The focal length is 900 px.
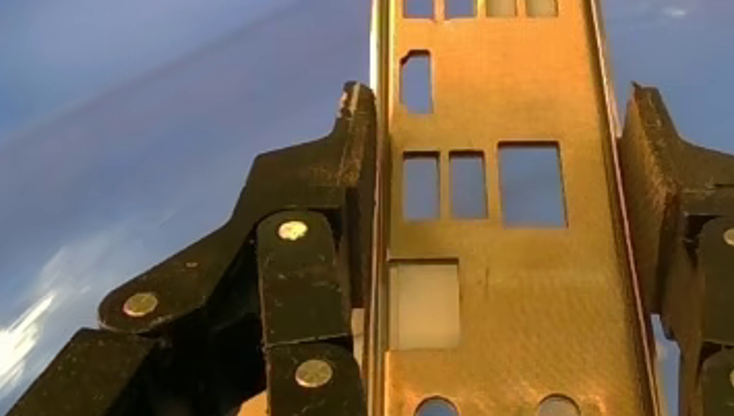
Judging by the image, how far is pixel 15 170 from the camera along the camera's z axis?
0.327m

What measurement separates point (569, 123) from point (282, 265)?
70 mm

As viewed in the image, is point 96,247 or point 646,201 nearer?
point 646,201

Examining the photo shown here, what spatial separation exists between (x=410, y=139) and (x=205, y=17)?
0.209 metres

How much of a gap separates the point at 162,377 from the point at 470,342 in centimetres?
5.4

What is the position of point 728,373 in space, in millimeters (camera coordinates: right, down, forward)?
(38, 17, 93)

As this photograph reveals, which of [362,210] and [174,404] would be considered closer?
[174,404]

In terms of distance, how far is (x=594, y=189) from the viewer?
15.3 cm

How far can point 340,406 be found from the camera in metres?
0.092

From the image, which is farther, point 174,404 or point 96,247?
point 96,247

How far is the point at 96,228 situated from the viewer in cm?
30.7

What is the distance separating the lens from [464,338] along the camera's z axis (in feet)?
0.471

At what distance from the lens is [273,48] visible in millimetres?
350

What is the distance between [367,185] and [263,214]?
0.77 inches

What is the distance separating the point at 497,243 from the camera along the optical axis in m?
0.150

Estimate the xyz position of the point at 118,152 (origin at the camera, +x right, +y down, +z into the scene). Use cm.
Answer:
(-8.6, -2.0, 32.7)

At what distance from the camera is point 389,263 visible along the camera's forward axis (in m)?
0.151

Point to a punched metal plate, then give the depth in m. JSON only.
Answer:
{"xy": [491, 137], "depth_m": 0.160}
